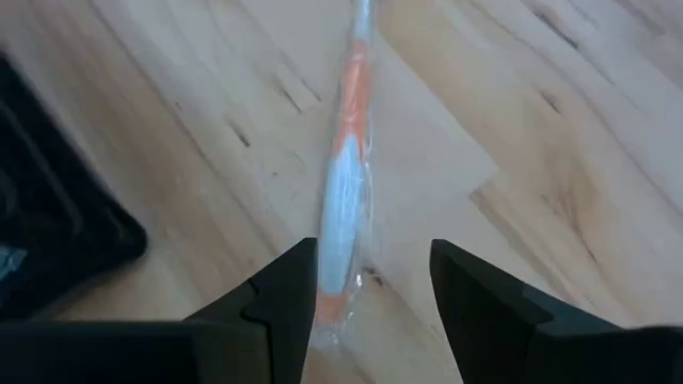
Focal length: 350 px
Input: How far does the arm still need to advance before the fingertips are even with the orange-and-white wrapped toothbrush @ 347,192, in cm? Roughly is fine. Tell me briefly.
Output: About 3 centimeters, forward only.
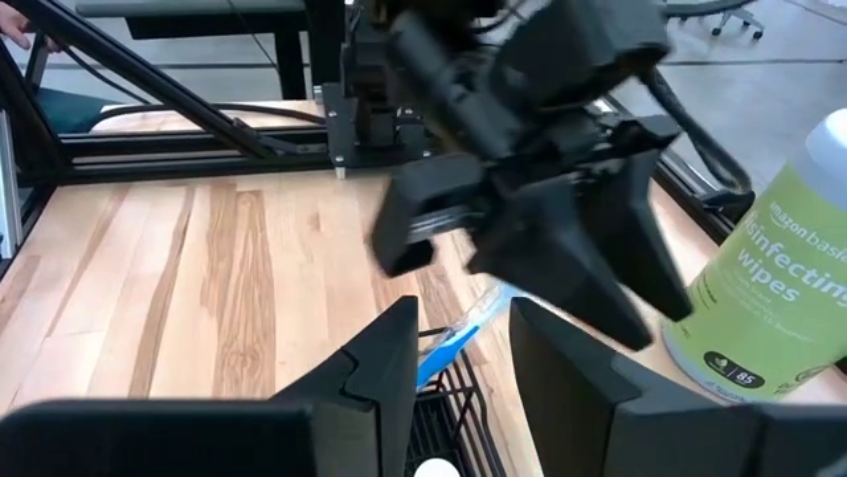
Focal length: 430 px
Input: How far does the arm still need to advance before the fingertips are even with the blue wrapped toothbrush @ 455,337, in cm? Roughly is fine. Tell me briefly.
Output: About 12 centimeters, forward only.
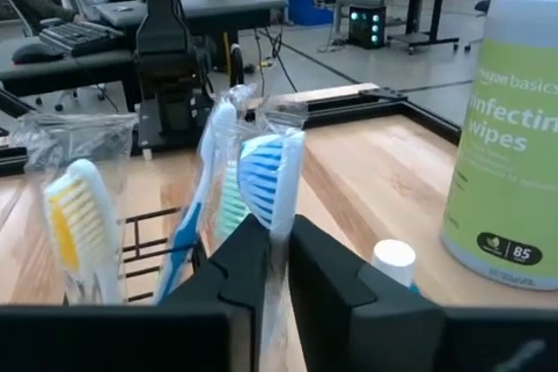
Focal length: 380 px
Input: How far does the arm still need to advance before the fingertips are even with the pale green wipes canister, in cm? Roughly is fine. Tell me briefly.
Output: About 14 centimeters, forward only.
